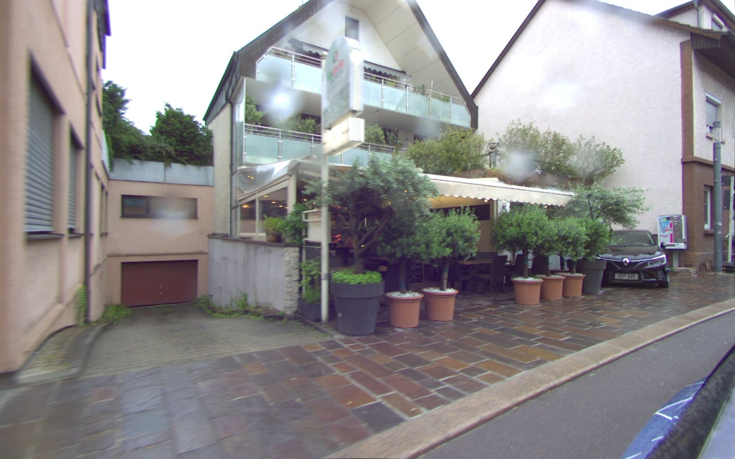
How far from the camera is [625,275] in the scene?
9.17 meters

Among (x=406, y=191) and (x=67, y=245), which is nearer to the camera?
(x=406, y=191)

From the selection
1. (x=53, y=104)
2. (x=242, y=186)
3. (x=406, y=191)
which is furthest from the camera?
(x=242, y=186)

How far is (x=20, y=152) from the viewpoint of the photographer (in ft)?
11.0

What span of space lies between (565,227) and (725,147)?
421 inches

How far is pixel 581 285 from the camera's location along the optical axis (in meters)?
7.97

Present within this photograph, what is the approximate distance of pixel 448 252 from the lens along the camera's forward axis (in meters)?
5.52

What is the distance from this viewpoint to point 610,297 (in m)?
7.73

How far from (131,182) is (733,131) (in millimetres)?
24903

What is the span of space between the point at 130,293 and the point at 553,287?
1874cm

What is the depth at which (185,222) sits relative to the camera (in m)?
19.6

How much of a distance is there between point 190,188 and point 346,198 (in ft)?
53.7

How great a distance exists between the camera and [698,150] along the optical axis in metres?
11.8

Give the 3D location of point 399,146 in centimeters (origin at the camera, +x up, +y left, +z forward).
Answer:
(323, -156, 1617)

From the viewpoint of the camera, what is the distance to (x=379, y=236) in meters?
5.28

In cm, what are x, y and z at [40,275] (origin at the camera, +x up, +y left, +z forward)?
(-54, 366, 431)

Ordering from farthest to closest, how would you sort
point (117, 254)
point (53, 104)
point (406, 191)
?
1. point (117, 254)
2. point (53, 104)
3. point (406, 191)

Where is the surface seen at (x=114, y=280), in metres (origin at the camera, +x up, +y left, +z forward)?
(-2.52, 11.69, 17.90)

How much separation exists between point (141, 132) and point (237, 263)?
37.0ft

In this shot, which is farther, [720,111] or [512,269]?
[720,111]

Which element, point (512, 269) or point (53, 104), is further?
point (512, 269)

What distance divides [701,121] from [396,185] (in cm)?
1282

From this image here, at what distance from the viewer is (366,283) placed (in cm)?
999
